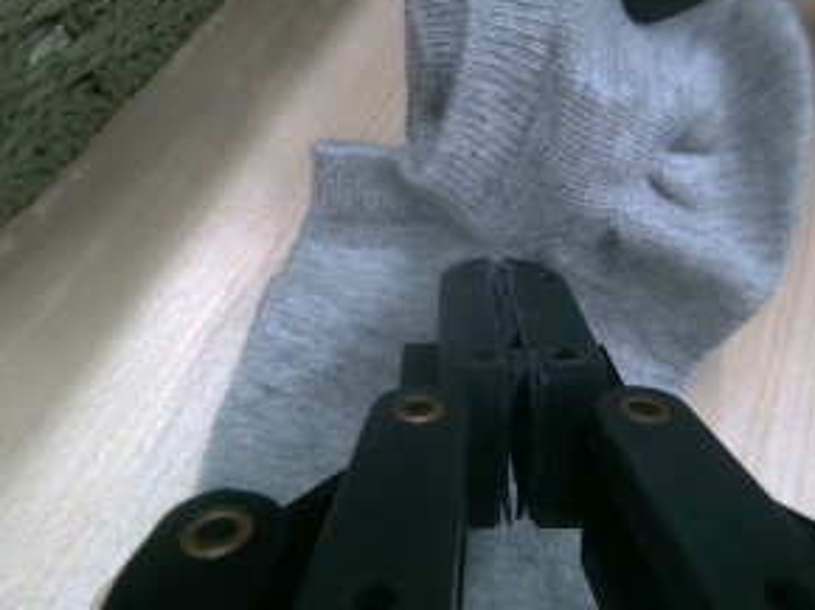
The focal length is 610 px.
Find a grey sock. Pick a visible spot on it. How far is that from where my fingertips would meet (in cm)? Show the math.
Where the fingertips would meet: at (491, 312), depth ≈ 11.4 cm
Grey sock: at (605, 96), depth ≈ 8.9 cm
Ahead = object depth − fingertip depth = 8.9 − 11.4 = -2.5 cm
Right of the fingertips ≈ 1.5 cm
Down from the fingertips ≈ -3.3 cm
Distance = √(ahead² + right² + down²) = √((-2.5)² + 1.5² + (-3.3)²) = 4.4 cm
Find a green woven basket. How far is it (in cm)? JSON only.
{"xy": [9, 32], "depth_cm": 9.1}
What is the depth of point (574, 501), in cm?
7.2
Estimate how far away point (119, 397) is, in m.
0.10
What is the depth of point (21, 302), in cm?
10.1
